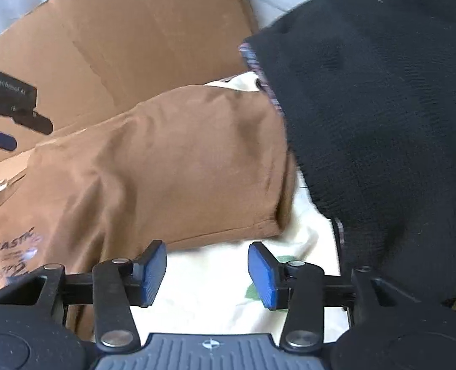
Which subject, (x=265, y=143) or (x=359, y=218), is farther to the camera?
(x=265, y=143)

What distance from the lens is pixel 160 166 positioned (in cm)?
30.4

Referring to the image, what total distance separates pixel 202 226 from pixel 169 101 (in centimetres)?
18.7

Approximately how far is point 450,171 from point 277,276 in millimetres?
121

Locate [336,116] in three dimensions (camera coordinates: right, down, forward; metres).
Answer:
(0.060, -0.037, 0.162)

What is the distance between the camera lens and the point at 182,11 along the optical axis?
342 millimetres

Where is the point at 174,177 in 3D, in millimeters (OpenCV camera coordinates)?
(-50, -7, 288)

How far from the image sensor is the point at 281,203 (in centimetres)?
24.1

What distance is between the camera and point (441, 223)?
14.4cm

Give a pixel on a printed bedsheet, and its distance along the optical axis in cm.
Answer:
(215, 292), 21.7 cm

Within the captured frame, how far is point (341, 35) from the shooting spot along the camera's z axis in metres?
0.185

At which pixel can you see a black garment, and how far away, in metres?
(405, 120), 0.149 metres

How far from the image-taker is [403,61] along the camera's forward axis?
0.161 metres

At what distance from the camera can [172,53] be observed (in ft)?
1.275

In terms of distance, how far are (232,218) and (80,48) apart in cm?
33.5

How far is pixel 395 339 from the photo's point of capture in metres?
0.053

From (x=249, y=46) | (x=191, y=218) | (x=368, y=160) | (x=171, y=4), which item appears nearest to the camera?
(x=368, y=160)

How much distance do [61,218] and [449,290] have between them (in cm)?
33.1
